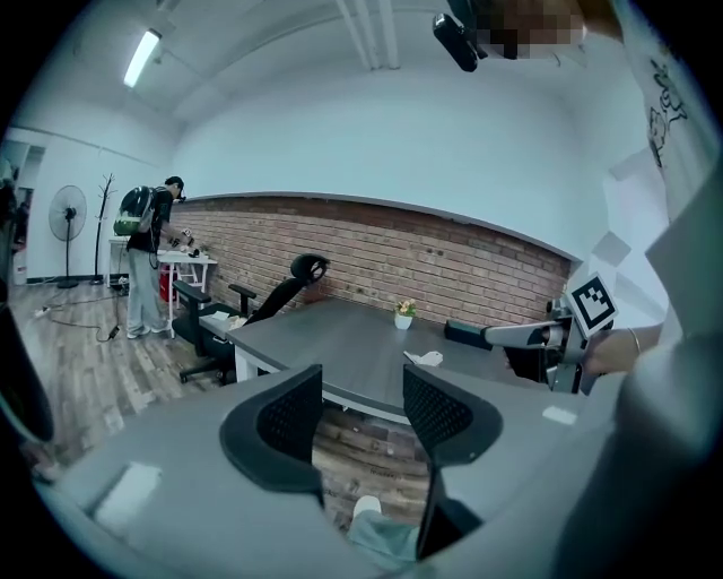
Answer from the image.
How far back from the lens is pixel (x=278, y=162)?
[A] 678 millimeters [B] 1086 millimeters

B

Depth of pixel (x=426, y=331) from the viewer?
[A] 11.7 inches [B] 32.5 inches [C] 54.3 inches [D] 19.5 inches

B

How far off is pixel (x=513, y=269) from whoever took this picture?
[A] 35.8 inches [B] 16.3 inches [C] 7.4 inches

A

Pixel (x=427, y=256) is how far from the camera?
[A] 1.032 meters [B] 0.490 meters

A

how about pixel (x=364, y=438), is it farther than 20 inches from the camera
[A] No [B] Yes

B

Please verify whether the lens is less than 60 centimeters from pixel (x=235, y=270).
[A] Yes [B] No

B

